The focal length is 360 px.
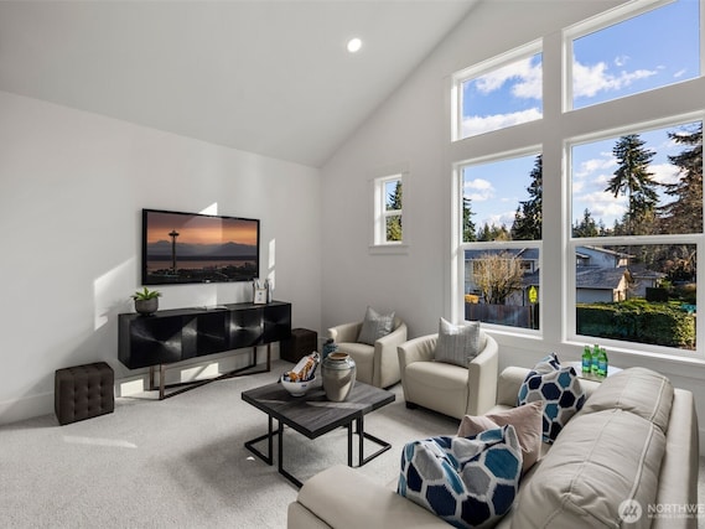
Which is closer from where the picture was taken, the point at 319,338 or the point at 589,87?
the point at 589,87

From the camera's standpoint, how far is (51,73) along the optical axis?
2.87 meters

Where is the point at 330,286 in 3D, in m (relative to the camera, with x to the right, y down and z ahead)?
(-0.34, 0.33, 5.32)

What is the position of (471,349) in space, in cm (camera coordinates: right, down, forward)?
(107, 78, 336)

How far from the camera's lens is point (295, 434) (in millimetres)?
2827

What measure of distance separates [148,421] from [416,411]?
2334 mm

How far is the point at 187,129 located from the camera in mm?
3895

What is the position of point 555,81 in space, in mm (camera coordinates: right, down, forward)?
(1811, -1644, 3342)

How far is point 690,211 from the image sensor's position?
285cm

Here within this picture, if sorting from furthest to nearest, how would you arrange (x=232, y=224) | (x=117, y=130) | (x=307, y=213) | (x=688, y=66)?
(x=307, y=213), (x=232, y=224), (x=117, y=130), (x=688, y=66)

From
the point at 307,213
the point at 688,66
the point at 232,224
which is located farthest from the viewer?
the point at 307,213

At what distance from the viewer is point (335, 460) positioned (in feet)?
8.17

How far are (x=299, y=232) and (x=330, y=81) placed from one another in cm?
202

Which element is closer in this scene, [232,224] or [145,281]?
[145,281]

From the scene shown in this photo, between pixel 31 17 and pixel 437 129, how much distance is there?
12.0 feet

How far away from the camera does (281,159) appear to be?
4923 millimetres

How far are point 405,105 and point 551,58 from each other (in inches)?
61.3

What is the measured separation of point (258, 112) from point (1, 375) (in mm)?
3431

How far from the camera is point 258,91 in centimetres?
380

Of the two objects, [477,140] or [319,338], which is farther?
[319,338]

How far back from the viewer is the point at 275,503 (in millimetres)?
2045

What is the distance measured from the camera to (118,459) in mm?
2422

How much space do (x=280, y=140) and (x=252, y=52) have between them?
1287 millimetres
